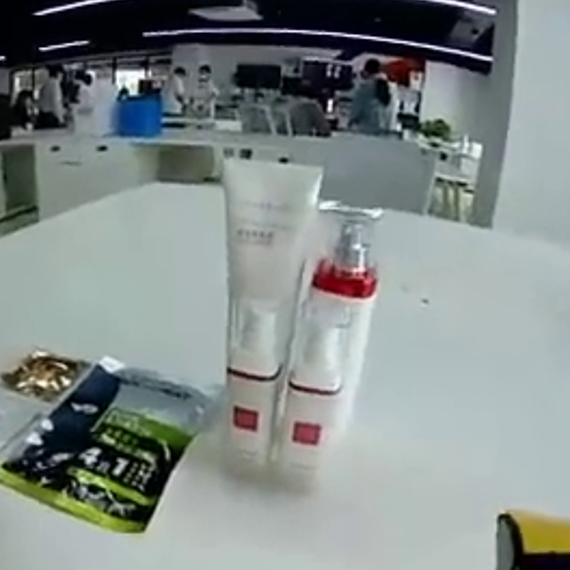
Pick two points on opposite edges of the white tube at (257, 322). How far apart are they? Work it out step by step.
Real span ≈ 18.0 cm
Edges: (244, 457), (273, 160)
Span in pixels = √((273 − 244)² + (457 − 160)²) = 298 px
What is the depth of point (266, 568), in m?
0.222
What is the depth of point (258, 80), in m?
4.819
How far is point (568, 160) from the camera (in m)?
1.994
